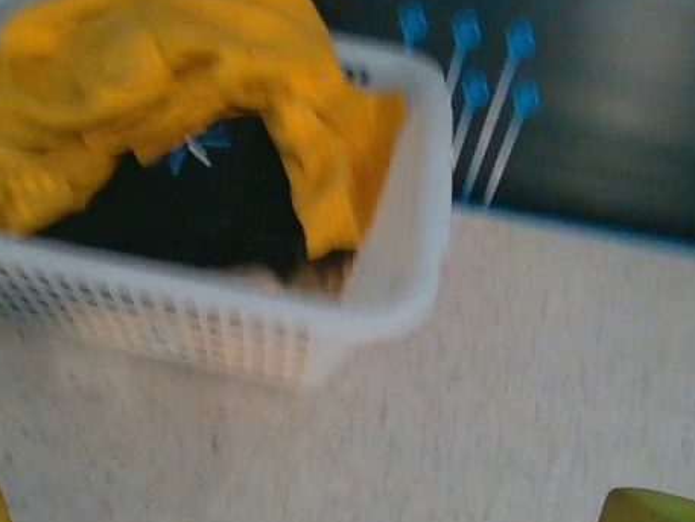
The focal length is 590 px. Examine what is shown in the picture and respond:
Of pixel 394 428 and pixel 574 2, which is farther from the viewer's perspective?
pixel 574 2

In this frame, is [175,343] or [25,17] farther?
[25,17]

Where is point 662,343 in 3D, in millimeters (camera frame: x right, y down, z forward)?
(207, 55, 407)

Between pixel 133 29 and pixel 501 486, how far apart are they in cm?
33.1

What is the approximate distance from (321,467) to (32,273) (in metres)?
0.170

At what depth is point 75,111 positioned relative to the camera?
334mm

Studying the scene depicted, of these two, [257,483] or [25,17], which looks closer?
[257,483]

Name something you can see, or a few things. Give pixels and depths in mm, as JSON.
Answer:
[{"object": "black tee", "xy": [186, 203], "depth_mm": 318}, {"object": "basket", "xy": [408, 239], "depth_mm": 294}, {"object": "orange tee", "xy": [157, 73], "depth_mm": 339}]

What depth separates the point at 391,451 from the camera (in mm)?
316

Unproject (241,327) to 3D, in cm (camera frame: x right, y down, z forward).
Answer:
(-4.7, 3.0, 25.8)

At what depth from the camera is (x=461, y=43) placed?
427 mm

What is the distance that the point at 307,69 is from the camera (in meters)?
0.374

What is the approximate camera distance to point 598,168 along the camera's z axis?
0.481m

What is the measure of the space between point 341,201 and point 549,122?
0.630ft

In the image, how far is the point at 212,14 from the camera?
1.191ft

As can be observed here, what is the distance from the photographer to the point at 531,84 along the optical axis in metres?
0.442

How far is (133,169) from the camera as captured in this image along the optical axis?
34.1 centimetres

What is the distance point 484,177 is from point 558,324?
0.145 m
